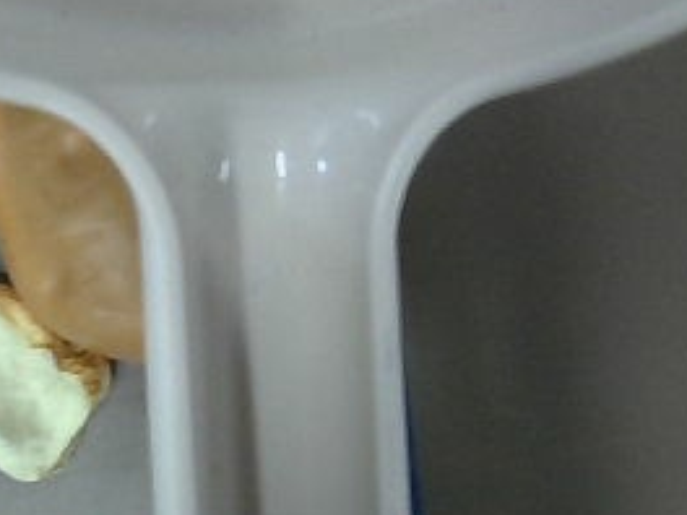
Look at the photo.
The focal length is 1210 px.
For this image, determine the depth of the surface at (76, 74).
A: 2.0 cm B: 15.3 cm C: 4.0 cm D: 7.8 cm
B: 15.3 cm
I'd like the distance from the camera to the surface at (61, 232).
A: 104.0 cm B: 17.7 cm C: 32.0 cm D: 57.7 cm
C: 32.0 cm
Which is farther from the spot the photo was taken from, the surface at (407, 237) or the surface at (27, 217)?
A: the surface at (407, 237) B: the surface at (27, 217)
A: the surface at (407, 237)
